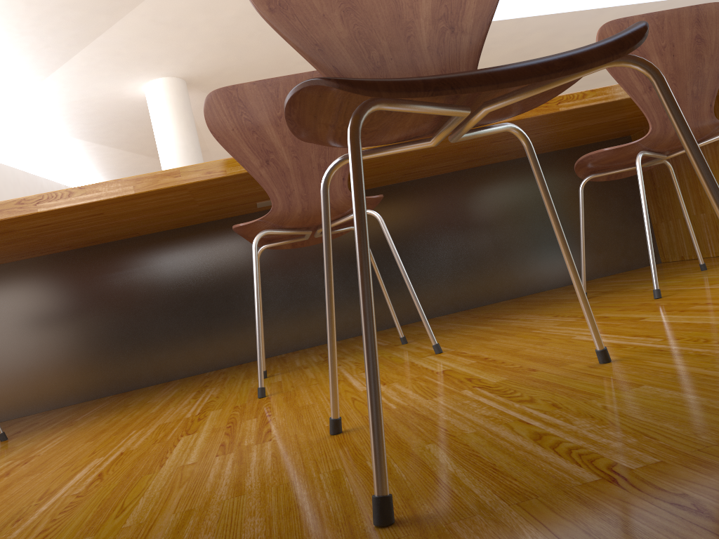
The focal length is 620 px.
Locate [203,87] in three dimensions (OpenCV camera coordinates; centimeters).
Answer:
(-169, -198, 676)

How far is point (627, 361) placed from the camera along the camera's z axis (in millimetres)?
892

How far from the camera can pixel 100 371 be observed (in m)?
2.29

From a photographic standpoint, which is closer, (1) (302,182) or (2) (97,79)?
(1) (302,182)

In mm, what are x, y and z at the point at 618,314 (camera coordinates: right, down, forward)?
(582, 100, 1397)

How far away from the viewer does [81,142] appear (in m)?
7.54

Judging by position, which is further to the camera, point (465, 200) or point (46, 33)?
point (46, 33)

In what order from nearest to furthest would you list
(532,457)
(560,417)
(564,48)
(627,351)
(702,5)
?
(532,457)
(560,417)
(627,351)
(702,5)
(564,48)

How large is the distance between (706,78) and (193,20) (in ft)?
15.7

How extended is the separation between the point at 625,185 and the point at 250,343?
1685 millimetres

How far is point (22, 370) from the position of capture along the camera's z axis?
7.39ft

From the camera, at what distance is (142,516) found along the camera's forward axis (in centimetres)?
68

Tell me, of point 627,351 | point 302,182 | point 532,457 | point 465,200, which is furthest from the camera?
point 465,200

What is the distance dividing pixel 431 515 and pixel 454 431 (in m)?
0.24

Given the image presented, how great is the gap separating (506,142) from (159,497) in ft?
5.68

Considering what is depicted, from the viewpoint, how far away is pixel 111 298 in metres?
2.31

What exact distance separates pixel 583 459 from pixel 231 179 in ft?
4.47

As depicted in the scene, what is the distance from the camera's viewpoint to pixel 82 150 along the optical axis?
7861 millimetres

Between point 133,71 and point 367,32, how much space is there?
5.82 meters

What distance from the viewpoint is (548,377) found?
2.97 feet

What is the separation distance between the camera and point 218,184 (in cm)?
175

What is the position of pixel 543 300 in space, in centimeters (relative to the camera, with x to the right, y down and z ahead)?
(64, 11, 217)

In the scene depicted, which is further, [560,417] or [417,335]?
[417,335]
